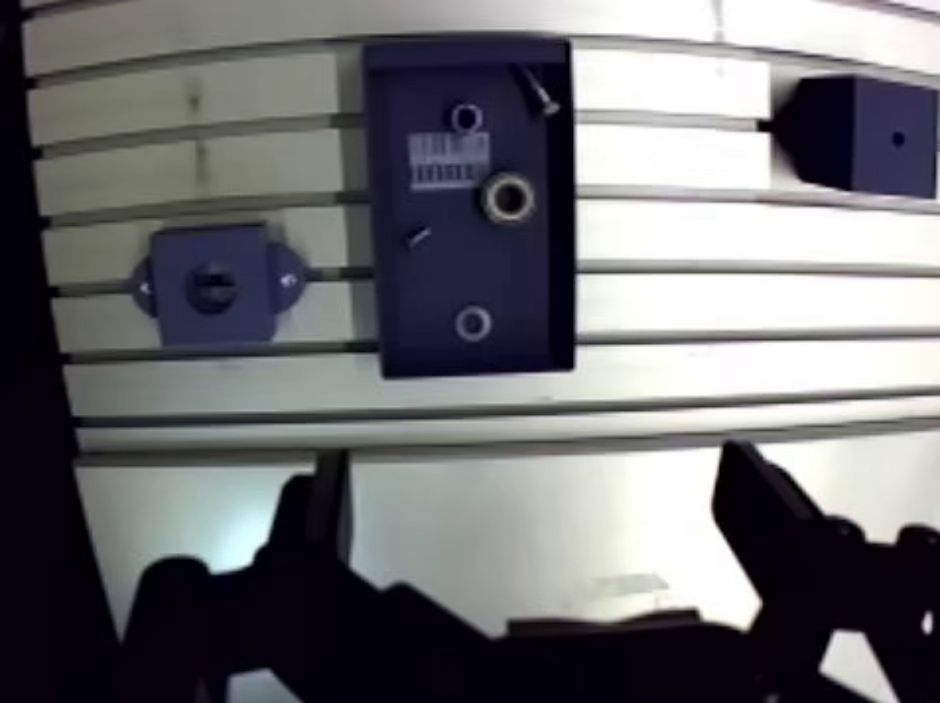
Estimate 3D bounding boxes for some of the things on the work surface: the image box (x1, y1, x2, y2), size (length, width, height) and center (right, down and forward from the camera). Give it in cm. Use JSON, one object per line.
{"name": "dark blue box", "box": [774, 75, 940, 199], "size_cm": [9.2, 7.3, 7.2], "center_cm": [26.3, -14.7, 44.9]}
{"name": "dark blue box", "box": [365, 35, 577, 378], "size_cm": [21.4, 12.6, 3.2], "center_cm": [0.3, -8.7, 46.7]}

